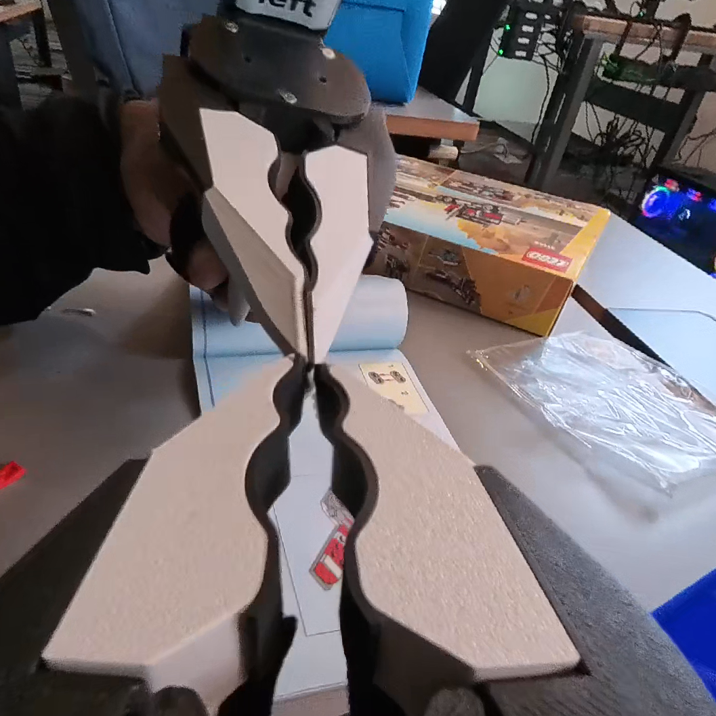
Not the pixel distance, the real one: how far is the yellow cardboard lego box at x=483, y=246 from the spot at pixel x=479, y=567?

34.8 cm

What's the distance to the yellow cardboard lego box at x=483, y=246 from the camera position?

40.1 cm

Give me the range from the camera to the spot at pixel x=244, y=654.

6.6 cm

